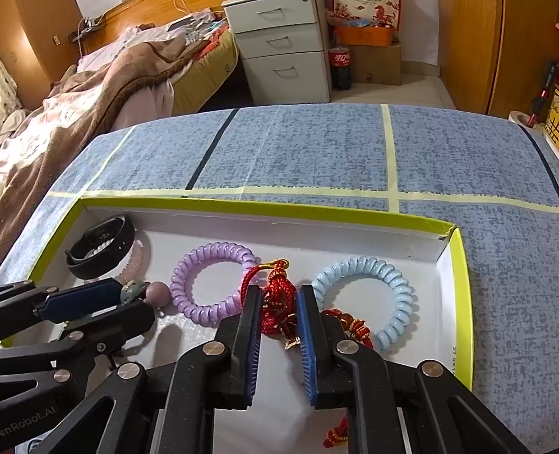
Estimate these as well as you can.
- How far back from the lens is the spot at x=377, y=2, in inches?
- approx. 37.0 in
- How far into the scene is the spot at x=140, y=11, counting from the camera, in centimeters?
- approx. 123.0 cm
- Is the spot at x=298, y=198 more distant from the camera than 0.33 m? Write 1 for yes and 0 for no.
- 0
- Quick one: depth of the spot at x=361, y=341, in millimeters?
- approx. 109 mm
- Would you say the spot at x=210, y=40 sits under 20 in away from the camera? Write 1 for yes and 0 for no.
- 0
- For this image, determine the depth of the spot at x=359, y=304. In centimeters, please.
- approx. 13.0 cm
